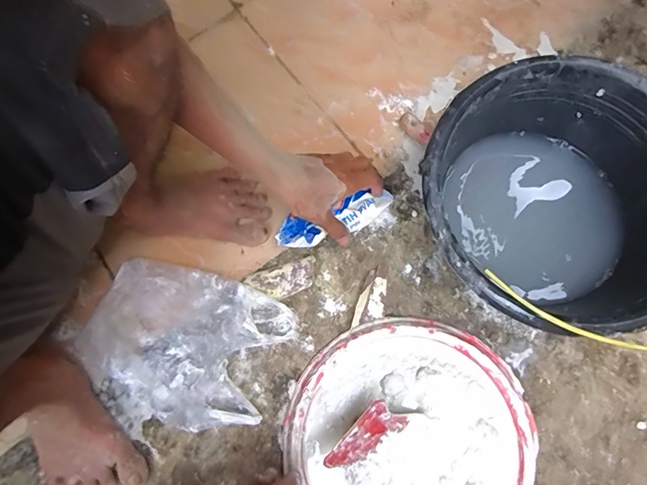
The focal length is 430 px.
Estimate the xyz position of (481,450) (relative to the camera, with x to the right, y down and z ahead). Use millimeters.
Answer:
(194, 256, 527)

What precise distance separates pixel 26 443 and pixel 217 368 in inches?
10.69

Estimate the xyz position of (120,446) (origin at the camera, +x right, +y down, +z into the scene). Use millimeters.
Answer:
(-255, 256, 539)

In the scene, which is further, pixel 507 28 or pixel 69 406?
pixel 507 28

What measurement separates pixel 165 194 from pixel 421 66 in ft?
1.46

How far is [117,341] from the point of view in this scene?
575 mm

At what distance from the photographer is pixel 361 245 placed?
0.62m

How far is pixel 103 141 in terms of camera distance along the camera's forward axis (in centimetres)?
27.4

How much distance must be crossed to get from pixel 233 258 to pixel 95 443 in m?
0.28

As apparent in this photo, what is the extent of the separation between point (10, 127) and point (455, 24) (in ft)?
2.25

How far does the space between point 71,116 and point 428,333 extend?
46.9cm

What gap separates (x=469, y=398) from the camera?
0.55 m

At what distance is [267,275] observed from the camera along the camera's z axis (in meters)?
0.58

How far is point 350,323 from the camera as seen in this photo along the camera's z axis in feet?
1.93

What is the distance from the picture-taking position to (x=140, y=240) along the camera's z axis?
0.62 meters

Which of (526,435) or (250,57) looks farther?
(250,57)

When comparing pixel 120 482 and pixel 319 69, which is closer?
pixel 120 482

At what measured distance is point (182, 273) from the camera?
1.959 ft

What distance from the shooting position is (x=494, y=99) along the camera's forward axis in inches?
19.37

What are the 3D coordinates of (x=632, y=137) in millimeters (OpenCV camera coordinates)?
(361, -122, 501)

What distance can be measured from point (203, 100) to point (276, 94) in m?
0.26
